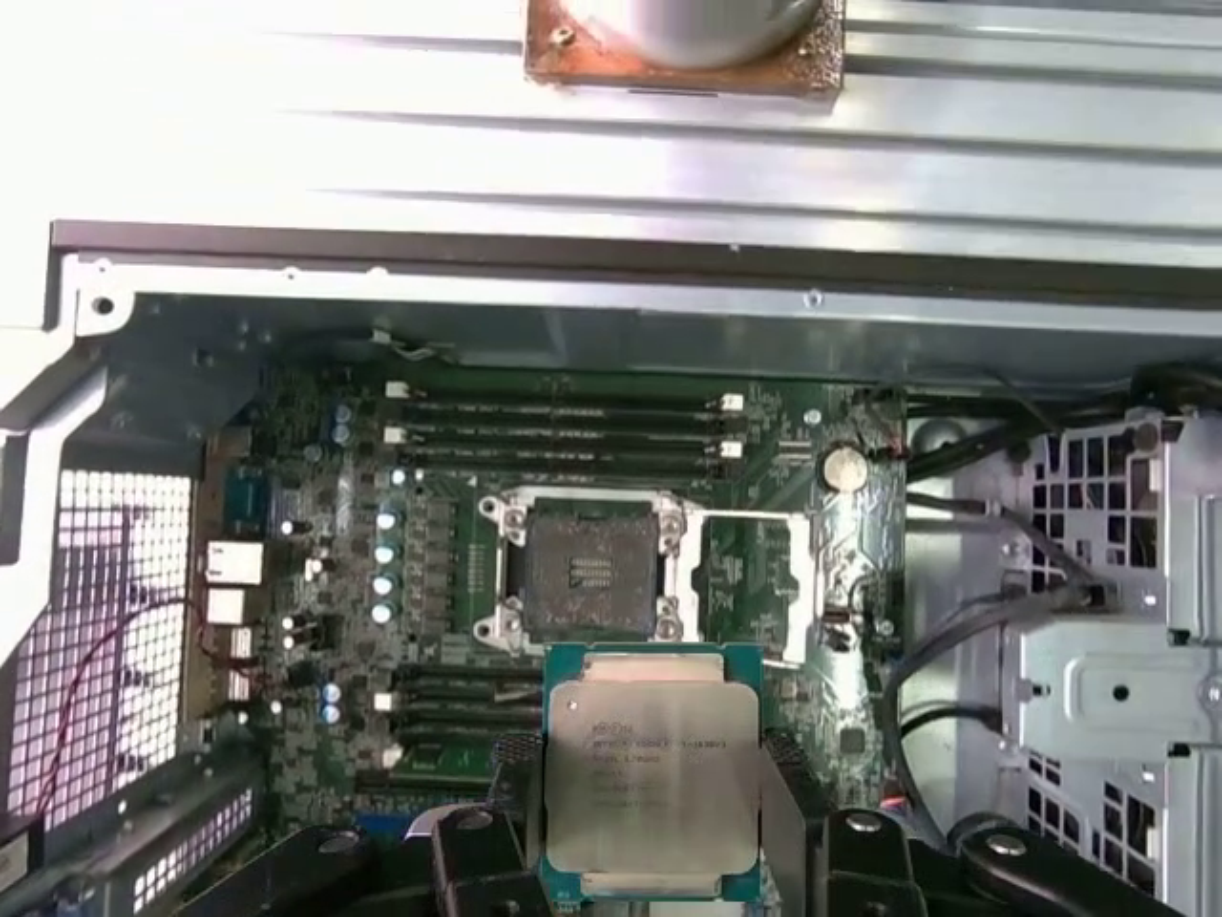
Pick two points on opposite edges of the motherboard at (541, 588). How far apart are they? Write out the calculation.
True span ≈ 28.6 cm
Endpoints: (265, 595), (903, 580)
Apparent span = √((903 - 265)² + (595 - 580)²) = 638 px
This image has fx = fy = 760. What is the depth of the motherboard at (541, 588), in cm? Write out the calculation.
Distance = focal length · true span / apparent span = 760 · 28.6 / 638 = 34.1 cm
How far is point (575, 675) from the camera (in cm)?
15.6
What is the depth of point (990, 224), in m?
0.376
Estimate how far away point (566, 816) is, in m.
0.153
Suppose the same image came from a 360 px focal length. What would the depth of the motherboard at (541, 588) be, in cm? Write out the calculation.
Distance = focal length · true span / apparent span = 360 · 28.6 / 638 = 16.1 cm
